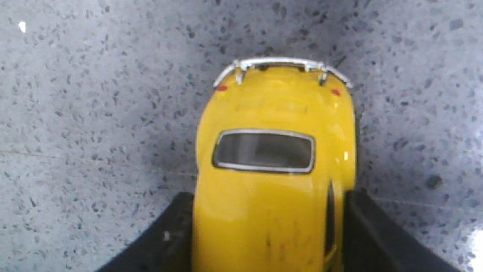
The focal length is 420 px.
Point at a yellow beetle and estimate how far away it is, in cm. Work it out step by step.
Position in the image: (277, 153)
Endpoints: (195, 200), (342, 205)
Apparent size = sqrt((342 - 195)^2 + (205 - 200)^2) = 147 px
Real size ≈ 3.6 cm
Distance from the camera = focal length * real size / apparent size = 420 * 3.6 / 147 = 10.3 cm
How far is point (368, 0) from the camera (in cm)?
12.0
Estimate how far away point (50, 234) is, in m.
0.16
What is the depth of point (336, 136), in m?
0.10
